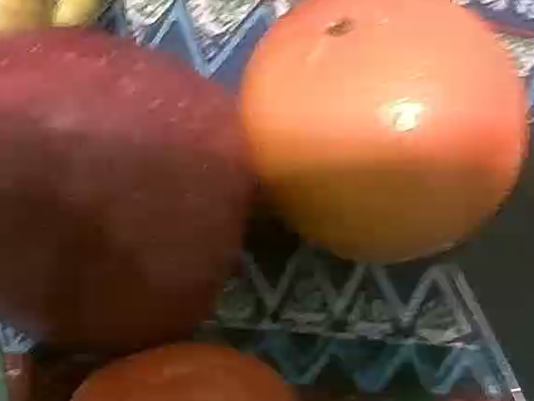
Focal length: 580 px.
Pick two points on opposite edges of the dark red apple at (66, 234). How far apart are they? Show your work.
True span: about 5.9 cm
Edge pixels: (42, 343), (112, 33)
Span in pixels = sqrt((112 - 42)^2 + (343 - 33)^2) = 318 px
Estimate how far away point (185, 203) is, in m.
0.10
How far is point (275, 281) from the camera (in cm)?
14.6
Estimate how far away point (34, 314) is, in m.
0.10
